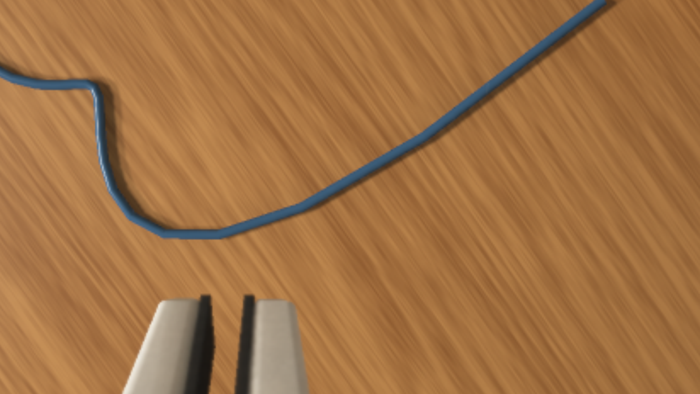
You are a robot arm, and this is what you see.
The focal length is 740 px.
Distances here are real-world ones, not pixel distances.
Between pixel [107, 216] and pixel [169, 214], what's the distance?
About 0.019 m, straight-line.

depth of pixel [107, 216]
Depth: 0.216 m.

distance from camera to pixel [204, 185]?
Maybe 0.216 m.

